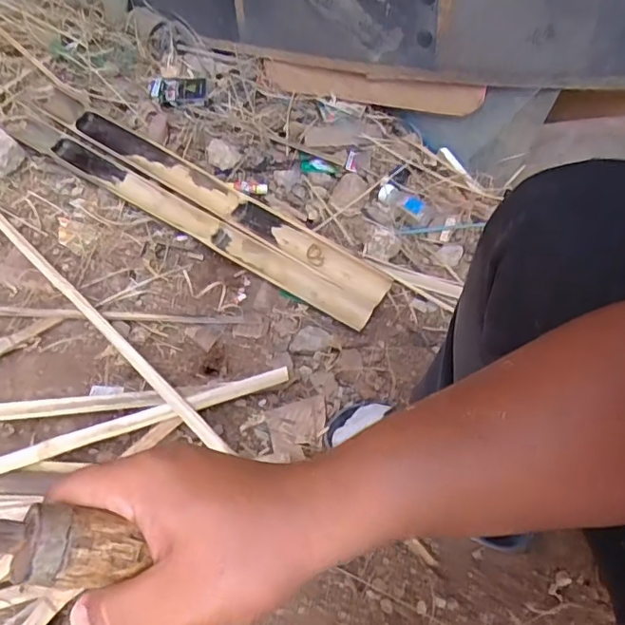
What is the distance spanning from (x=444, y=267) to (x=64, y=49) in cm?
92.1

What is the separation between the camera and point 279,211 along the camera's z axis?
3.213 feet

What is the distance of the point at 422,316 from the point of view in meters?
0.863

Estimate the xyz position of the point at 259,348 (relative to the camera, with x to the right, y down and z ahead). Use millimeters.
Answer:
(-78, 53, 822)

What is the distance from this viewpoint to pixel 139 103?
1065 millimetres

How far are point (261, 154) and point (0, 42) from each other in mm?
633

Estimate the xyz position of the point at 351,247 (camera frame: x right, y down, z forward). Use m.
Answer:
(0.066, -0.110, 0.932)

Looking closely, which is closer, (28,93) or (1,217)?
(1,217)

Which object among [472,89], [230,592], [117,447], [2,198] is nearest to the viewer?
[230,592]

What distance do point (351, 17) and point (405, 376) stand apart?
1.997ft

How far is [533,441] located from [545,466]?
14 millimetres

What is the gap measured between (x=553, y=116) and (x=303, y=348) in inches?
22.46

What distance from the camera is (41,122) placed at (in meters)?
1.058

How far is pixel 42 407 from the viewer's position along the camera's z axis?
72.4cm

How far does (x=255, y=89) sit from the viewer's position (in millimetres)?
1098

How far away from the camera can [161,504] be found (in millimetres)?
228

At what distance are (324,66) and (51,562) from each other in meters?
1.001

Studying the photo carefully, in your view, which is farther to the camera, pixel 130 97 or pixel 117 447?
pixel 130 97

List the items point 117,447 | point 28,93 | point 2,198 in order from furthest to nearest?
point 28,93 → point 2,198 → point 117,447

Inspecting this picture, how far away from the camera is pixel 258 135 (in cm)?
102.2

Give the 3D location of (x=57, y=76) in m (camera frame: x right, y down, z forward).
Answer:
(-0.524, -0.485, 1.136)

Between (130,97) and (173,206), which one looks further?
(130,97)

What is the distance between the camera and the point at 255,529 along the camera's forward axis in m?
0.229
